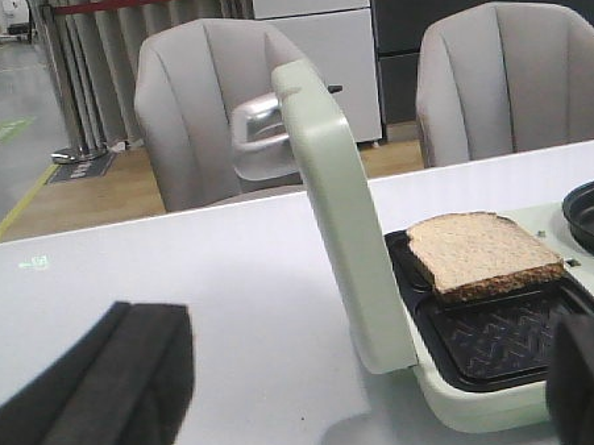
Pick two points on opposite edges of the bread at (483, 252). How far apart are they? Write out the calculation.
True span ≈ 10.5 cm
Opposite edges: (419, 265), (539, 241)
Span in pixels = √((539 - 419)² + (265 - 241)²) = 122 px
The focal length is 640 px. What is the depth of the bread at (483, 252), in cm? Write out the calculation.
Depth = focal length × true span / span in pixels = 640 × 10.5 / 122 = 55.1 cm
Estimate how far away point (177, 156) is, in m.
1.596
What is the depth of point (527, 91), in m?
1.436
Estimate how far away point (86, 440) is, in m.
0.075
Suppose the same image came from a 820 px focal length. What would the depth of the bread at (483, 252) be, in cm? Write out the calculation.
Depth = focal length × true span / span in pixels = 820 × 10.5 / 122 = 70.6 cm
